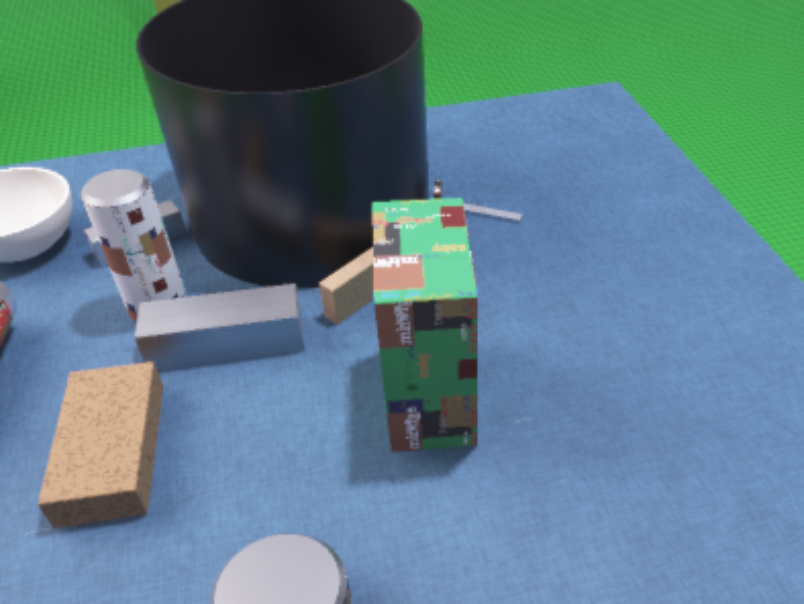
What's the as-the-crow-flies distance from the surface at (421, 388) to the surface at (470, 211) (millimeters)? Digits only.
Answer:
326
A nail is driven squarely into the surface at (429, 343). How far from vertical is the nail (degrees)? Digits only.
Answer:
90
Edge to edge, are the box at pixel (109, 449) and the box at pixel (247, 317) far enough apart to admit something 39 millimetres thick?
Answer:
nope
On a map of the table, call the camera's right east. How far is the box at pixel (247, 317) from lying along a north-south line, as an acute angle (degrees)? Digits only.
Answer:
85
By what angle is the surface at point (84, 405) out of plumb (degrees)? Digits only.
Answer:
90
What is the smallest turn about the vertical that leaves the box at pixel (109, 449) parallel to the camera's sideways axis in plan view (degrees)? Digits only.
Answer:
83
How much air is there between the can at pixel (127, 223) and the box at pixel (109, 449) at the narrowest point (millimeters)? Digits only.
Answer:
77
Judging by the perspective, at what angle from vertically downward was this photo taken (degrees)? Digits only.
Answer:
49
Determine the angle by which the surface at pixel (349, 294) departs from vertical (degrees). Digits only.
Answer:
1
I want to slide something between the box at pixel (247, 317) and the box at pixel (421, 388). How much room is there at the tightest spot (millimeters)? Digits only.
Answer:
72
